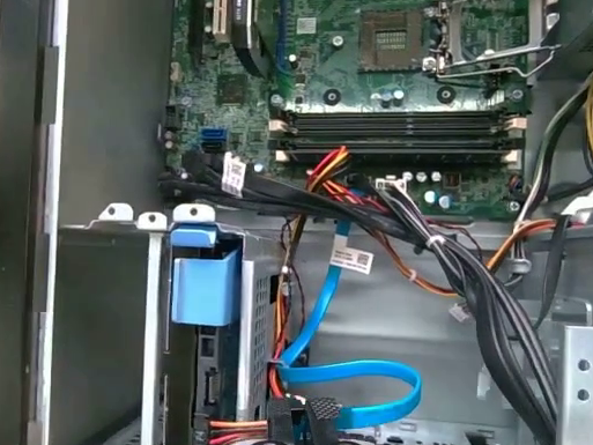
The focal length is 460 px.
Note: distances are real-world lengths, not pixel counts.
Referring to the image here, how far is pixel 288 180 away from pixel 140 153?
100 millimetres

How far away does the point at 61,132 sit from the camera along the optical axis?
18.4 cm

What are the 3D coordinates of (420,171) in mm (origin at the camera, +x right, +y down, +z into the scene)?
(80, -33, 304)

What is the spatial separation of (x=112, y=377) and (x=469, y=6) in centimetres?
32.6

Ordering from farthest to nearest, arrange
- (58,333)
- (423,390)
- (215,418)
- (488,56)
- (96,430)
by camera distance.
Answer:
(423,390) → (488,56) → (96,430) → (58,333) → (215,418)

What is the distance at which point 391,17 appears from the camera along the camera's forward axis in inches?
12.51

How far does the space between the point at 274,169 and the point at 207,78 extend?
85 millimetres

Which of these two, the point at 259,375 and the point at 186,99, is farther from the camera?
the point at 186,99

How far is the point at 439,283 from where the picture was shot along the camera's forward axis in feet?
1.025

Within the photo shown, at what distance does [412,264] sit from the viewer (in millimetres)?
317

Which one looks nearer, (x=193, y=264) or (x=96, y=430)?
(x=193, y=264)

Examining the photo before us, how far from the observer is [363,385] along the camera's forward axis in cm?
32.1

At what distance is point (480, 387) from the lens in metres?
0.256

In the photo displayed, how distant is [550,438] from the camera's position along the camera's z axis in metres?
0.182

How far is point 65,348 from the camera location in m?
0.207

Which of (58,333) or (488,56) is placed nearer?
(58,333)

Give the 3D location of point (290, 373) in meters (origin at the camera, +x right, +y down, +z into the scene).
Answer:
(-0.003, 0.075, 0.225)

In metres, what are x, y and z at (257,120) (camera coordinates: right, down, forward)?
(-0.028, -0.072, 0.326)

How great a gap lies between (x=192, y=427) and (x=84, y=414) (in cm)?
8.1

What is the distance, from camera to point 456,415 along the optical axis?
1.024 ft

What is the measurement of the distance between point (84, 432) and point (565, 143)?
33.1 centimetres

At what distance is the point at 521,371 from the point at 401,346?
130 mm

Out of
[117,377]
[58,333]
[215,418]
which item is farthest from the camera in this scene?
[117,377]
